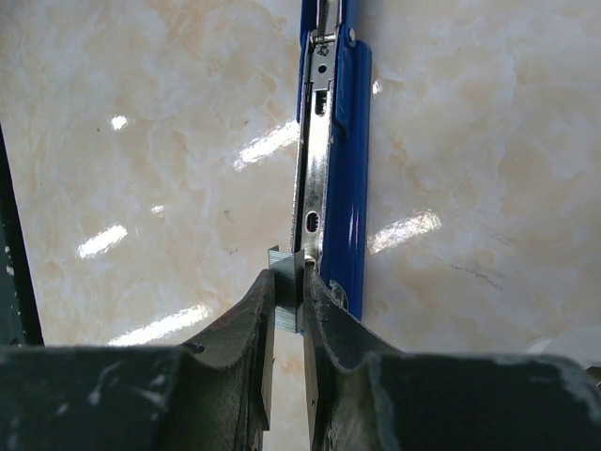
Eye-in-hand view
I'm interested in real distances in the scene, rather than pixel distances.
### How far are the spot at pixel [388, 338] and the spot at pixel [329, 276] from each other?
4.4 cm.

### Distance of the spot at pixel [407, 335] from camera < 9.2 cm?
No.

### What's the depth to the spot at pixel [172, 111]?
24.0 cm.

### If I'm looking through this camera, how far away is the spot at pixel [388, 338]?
17.8 cm.

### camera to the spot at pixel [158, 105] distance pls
24.5 cm.

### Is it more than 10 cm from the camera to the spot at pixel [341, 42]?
Yes.

